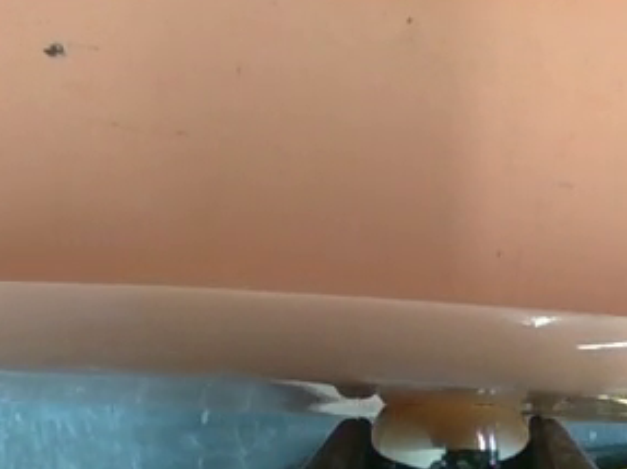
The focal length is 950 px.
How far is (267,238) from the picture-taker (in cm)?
16.8

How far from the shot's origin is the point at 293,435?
33.4 cm

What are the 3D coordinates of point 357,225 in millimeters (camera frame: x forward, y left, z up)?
(171, -8, 1)

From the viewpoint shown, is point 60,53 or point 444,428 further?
point 60,53

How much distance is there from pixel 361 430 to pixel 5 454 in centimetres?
21.5

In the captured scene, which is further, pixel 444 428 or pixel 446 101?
pixel 446 101

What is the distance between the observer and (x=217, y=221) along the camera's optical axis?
0.551 feet

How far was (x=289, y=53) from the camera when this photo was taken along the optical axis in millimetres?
175

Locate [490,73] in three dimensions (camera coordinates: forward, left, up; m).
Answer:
(0.180, -0.034, 0.031)

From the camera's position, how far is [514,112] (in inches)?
7.06

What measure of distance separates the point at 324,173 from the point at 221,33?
0.099ft

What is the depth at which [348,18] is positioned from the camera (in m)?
0.18

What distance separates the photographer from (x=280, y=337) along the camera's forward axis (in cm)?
9.5

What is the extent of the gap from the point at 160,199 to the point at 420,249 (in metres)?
0.05

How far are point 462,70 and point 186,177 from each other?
55 millimetres

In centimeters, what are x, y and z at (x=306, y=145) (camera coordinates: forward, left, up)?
(17.3, 0.0, 1.6)

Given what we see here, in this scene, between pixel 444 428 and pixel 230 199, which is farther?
pixel 230 199

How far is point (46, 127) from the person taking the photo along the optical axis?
6.58 inches

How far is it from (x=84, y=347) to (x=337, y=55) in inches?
3.80

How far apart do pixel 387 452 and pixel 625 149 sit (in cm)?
8.9

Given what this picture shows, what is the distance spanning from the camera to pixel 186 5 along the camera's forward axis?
0.17 metres
